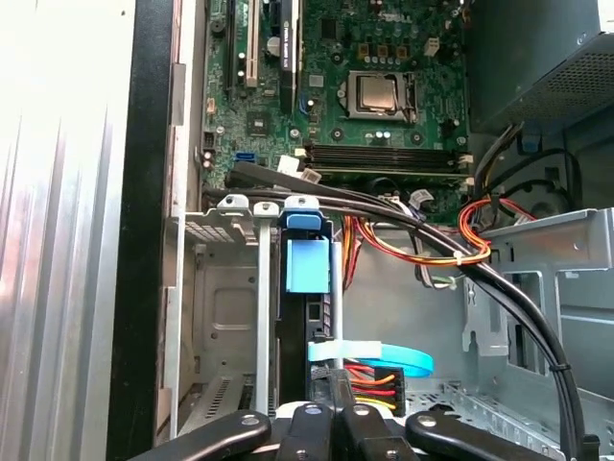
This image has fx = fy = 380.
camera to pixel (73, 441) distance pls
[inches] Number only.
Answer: 12.6
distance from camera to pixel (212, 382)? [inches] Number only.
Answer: 12.2
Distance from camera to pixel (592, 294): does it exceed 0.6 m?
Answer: nope
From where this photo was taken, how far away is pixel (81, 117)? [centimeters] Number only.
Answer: 35.6
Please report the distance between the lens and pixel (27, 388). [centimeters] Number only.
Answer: 32.0
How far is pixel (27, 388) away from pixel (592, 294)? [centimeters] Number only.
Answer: 45.9
